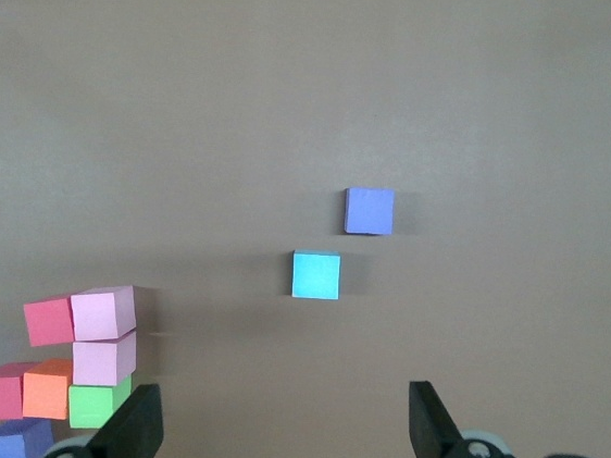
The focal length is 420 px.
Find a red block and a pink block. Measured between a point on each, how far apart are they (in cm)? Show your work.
Red block: pixel (49, 316), depth ≈ 56.1 cm
Pink block: pixel (102, 363), depth ≈ 56.3 cm
Gap in the image plane ≈ 9.6 cm
Depth gap = 56.3 - 56.1 = 0.2 cm
Total distance = sqrt(gap in the image plane^2 + depth gap^2) = sqrt(9.6^2 + 0.2^2) = 9.6 cm
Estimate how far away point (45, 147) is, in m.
0.606
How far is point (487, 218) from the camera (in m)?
0.609
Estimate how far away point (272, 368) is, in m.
0.626
